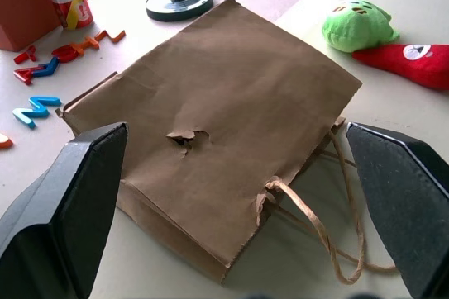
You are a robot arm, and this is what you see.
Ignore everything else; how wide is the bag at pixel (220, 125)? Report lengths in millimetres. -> 141 mm
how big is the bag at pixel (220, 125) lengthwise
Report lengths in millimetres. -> 201 mm
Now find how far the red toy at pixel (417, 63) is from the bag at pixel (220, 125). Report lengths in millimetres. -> 231 mm
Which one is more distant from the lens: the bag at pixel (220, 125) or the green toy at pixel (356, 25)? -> the green toy
